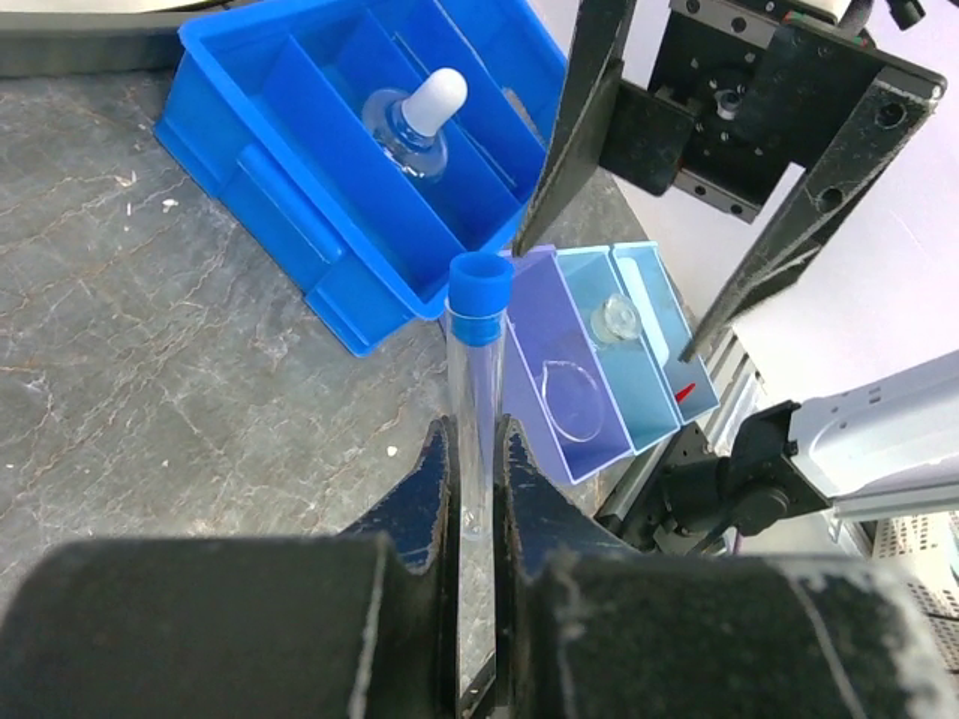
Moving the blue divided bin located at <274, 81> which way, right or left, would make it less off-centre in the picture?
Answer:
right
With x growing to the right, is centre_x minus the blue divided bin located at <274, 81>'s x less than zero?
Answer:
no
